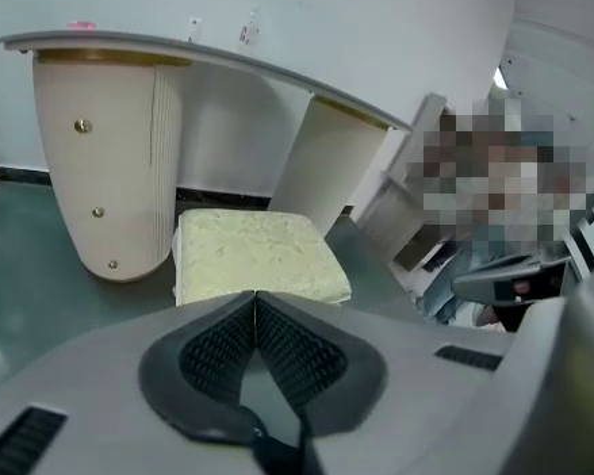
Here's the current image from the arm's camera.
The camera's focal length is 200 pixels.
Depth to the surface at <357, 245>, please. 136.8cm
So how much further back is the surface at <341, 223> than the stool near <259, 256>, then? 108.5cm
Is the distance from the camera to the surface at <324, 152> greater than the distance to the surface at <244, 125>? nope
Compare the depth of the surface at <328, 54> and the surface at <380, 72>. Which is farther? the surface at <380, 72>
